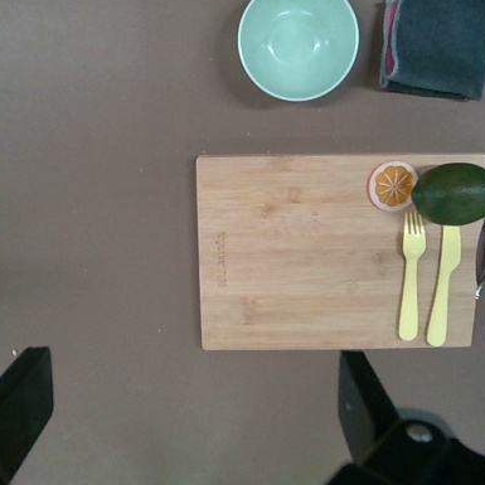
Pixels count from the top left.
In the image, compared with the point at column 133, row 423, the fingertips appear higher.
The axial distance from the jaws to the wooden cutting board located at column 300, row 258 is 40 cm.
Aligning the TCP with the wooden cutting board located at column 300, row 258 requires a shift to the right.
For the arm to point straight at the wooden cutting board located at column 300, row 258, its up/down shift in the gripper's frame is 7 cm down.
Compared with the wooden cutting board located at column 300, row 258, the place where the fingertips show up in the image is lower.
